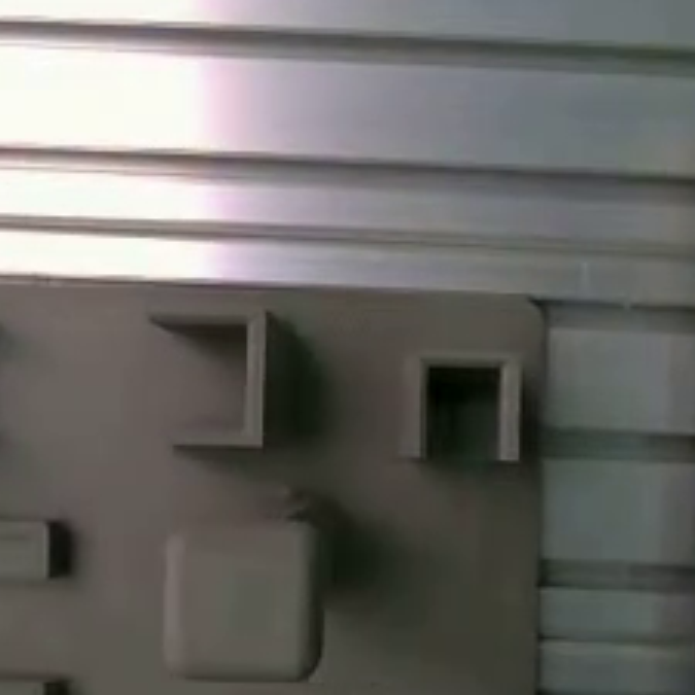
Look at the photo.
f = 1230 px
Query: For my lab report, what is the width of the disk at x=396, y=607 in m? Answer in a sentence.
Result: I can't tell, because I don't see any disk.
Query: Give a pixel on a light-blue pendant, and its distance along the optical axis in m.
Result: This photo doesn't show any light-blue pendant.
